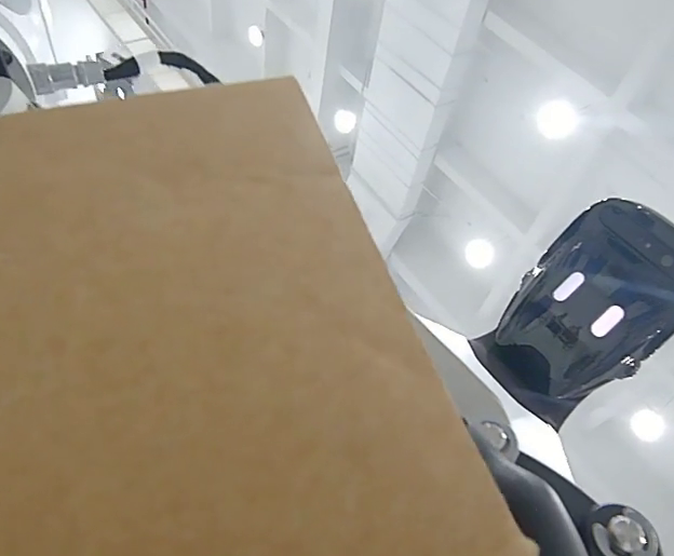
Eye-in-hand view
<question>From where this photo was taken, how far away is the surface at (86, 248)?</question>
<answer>0.2 feet.</answer>
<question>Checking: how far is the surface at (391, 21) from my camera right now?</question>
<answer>19.8 feet.</answer>
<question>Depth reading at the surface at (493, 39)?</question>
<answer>18.3 feet.</answer>
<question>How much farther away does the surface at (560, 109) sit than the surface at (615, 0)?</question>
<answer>2.6 feet.</answer>
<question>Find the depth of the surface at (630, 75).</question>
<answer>15.1 feet.</answer>
